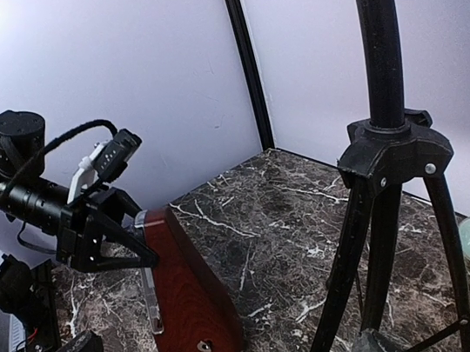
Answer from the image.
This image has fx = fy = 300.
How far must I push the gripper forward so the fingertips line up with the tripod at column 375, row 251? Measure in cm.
8.4
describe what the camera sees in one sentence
A black robot arm on the left is at a reddish-brown object on a dark marbled surface, with a black tripod on the right and pale walls behind.
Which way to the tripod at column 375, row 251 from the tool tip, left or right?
right
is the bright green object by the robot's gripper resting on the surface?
The object by the gripper is reddish-brown, not bright green.
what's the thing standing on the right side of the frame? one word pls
Tripod
